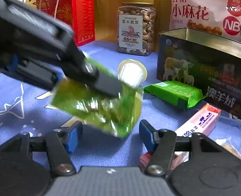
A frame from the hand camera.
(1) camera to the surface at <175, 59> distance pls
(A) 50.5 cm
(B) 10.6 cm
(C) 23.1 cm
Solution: C
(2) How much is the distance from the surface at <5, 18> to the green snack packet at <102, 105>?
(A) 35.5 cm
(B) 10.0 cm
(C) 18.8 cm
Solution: B
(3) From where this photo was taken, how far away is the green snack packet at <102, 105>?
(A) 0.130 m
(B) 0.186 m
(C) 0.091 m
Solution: A
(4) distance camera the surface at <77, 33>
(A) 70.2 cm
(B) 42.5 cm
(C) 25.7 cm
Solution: B
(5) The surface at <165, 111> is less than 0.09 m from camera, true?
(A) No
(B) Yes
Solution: A
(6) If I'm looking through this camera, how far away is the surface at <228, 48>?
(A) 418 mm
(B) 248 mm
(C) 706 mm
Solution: B
